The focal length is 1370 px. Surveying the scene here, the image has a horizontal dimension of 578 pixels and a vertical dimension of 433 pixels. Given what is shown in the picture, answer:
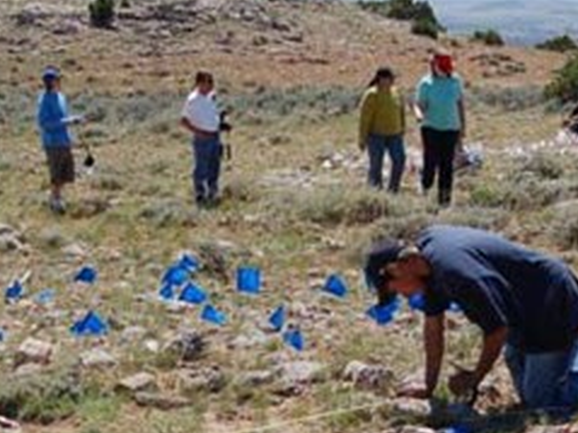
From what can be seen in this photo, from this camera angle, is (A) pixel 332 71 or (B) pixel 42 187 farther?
(A) pixel 332 71

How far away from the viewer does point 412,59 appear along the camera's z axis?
49.6 meters

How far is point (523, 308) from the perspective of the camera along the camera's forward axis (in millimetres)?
6767

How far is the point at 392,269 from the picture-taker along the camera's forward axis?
6609mm

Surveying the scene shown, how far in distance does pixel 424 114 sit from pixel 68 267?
431 centimetres

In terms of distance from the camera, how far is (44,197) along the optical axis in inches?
649

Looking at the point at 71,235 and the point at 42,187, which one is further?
the point at 42,187

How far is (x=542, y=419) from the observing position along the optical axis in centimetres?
668

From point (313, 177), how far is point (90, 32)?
35121mm

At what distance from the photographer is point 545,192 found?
1456 cm

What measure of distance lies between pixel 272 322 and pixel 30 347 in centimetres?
163

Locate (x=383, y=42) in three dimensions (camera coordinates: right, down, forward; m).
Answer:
(3.77, -6.94, 54.88)

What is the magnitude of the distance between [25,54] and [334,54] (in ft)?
36.2

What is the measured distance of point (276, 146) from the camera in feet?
78.1

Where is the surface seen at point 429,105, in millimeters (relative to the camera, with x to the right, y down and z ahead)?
(1447, -1144, 14131)

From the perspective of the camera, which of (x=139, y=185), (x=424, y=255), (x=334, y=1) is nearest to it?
(x=424, y=255)

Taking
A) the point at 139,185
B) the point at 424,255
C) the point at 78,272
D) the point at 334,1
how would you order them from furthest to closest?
the point at 334,1 → the point at 139,185 → the point at 78,272 → the point at 424,255

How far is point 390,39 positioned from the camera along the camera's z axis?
55.8 meters

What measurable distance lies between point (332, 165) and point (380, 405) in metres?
12.3

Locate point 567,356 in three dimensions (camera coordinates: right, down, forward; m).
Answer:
(1.43, 0.72, 6.97)

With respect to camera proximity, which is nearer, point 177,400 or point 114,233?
point 177,400

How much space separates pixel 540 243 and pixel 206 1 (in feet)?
151

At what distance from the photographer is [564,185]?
14783 mm
